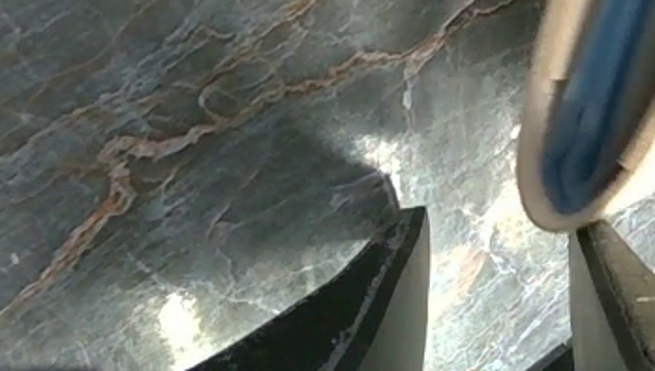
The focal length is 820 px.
1. What's the distance from my viewpoint to the spot at pixel <323, 308>?
Around 3.9 inches.
2. When you look at this picture and think about how far things are from the camera, which would you say is nearer, the spot at pixel <0, 178> or the spot at pixel <134, 319>?
The spot at pixel <0, 178> is nearer.
3. The spot at pixel <453, 36> or the spot at pixel <470, 182>, farther from camera?
I'd go with the spot at pixel <470, 182>.
4. How far away from the viewer does the spot at pixel <57, 55> sit?
The depth is 4.0 inches.
5. Length of the straight line joining the spot at pixel <134, 319> and the spot at pixel <470, 182>?
Close to 2.6 inches.
6. Find the distance between the spot at pixel <637, 325> and the camera.
Roughly 3.4 inches.
7. Say how far the spot at pixel <453, 36> is from the spot at pixel <0, 178>.
roughly 2.7 inches
8. How far is it from the spot at pixel <57, 55> over to the spot at pixel <637, 325>?
It comes to 2.9 inches.
